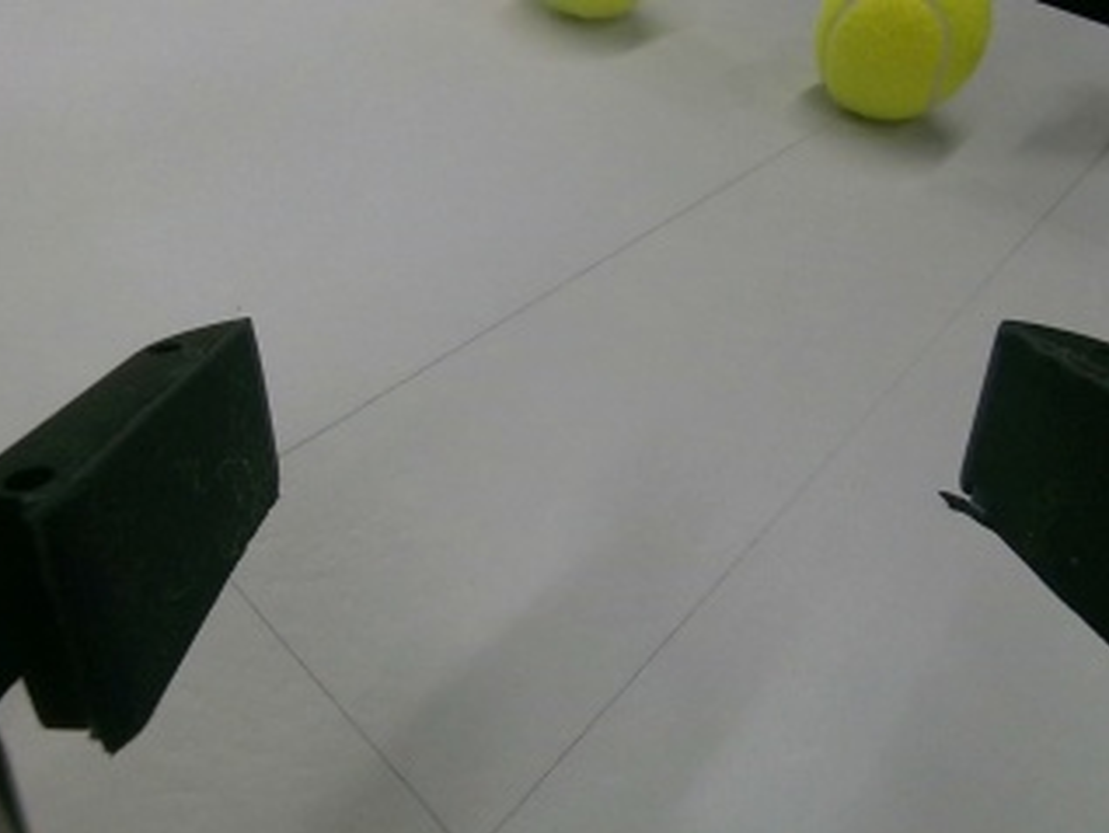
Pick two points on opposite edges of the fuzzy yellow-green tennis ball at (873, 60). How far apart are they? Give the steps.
Real span ≈ 6.1 cm
Edges: (817, 60), (978, 60)
Span in pixels = 978 − 817 = 161 px
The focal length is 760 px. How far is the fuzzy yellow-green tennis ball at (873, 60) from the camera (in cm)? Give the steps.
Depth = focal length × real span ÷ span in pixels = 760 × 6.1 ÷ 161 = 28.8 cm
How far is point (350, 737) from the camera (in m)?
0.135
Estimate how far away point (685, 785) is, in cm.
13.8
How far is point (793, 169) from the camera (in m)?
0.293
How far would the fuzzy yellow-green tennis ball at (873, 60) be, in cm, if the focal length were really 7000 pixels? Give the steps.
Depth = focal length × real span ÷ span in pixels = 7000 × 6.1 ÷ 161 = 265.2 cm
